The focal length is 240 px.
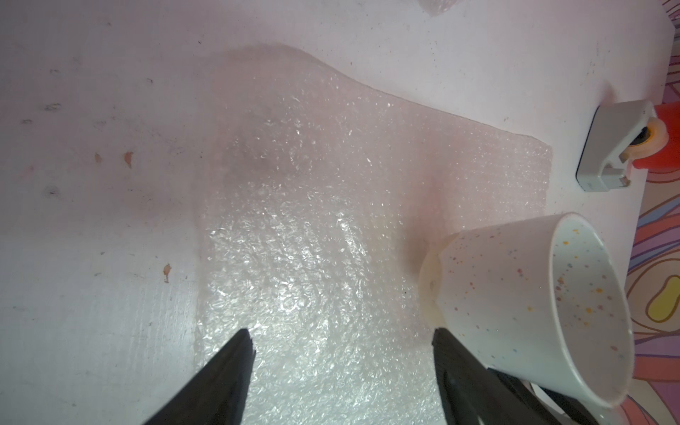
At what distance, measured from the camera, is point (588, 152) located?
1.115 feet

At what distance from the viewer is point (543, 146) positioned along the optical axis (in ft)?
0.966

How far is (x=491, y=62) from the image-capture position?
0.239 metres

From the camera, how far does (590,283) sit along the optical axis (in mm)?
160

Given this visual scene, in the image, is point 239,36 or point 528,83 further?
point 528,83

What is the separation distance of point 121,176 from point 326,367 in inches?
7.26

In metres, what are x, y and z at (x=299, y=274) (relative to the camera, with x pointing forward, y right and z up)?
(0.174, -0.030, -0.045)

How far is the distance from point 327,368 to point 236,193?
14.8cm

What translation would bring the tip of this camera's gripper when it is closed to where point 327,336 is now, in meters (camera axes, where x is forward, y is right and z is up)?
(0.095, -0.010, -0.045)

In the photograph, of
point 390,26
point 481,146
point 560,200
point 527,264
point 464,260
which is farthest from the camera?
point 560,200

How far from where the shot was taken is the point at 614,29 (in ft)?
1.147

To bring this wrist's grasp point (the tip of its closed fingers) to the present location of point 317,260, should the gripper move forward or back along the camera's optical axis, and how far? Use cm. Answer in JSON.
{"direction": "forward", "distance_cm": 8.4}

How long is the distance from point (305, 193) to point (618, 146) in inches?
16.99

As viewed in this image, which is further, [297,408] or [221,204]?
[297,408]

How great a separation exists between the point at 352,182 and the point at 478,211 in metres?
0.156

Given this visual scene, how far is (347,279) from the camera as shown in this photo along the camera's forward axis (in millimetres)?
192

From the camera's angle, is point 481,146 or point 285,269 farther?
point 481,146

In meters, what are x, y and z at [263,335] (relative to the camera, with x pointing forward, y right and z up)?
(0.168, -0.054, -0.084)

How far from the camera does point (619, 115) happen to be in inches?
12.91

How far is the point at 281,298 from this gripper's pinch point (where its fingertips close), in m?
0.087

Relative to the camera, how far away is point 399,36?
0.619 ft

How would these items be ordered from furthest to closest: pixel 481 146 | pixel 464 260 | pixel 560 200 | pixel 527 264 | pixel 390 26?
pixel 560 200 > pixel 481 146 > pixel 390 26 > pixel 464 260 > pixel 527 264

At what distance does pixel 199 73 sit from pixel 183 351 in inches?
6.16

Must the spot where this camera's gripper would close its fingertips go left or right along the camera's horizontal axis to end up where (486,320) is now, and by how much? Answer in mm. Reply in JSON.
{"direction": "right", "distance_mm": 87}

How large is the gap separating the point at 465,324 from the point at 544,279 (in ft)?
0.180

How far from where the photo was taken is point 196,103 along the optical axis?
0.136m

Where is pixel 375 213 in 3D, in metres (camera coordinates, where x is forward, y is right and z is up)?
(0.196, 0.029, -0.003)
